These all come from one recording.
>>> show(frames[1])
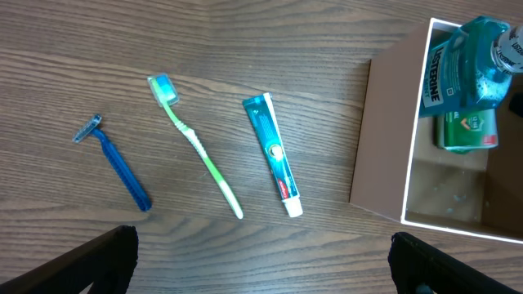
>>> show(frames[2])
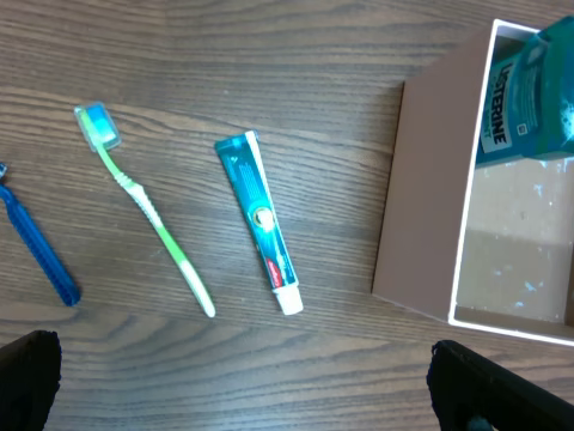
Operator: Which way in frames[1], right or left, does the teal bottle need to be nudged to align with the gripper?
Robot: left
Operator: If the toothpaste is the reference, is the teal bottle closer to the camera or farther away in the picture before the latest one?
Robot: closer
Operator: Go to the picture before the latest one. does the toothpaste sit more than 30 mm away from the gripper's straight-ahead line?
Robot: No
